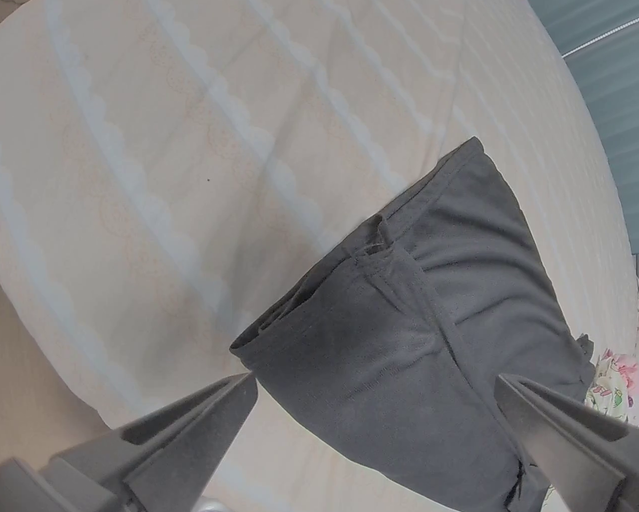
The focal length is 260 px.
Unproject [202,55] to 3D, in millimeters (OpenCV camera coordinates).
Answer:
(-90, -140, 155)

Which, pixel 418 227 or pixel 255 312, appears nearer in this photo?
pixel 255 312

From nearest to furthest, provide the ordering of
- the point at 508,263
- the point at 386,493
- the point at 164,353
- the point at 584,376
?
the point at 164,353 → the point at 386,493 → the point at 508,263 → the point at 584,376

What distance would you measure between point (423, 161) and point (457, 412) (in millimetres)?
235

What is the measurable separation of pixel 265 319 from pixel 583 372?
22.41 inches

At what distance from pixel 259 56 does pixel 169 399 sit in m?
0.237

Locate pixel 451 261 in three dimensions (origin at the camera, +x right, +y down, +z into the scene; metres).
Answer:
(0.111, 0.005, 0.202)

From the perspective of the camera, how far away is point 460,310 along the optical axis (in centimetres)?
20.3

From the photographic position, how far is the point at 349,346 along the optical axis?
16.0cm

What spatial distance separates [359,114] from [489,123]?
0.666ft

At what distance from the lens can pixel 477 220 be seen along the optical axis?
8.63 inches

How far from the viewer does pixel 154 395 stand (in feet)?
0.437

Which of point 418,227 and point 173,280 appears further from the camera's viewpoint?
point 418,227

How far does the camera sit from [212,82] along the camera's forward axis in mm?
158

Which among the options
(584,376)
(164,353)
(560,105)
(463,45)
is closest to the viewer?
(164,353)

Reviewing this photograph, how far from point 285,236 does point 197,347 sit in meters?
0.085

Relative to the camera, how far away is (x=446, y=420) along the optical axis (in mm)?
189

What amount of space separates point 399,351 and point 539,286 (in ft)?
0.804

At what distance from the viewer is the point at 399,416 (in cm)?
17.1

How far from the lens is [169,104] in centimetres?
14.7

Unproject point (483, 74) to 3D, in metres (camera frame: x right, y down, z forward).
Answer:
(0.225, -0.267, 0.280)

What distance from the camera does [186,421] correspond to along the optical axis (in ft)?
0.202

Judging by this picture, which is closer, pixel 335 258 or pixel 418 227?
pixel 335 258
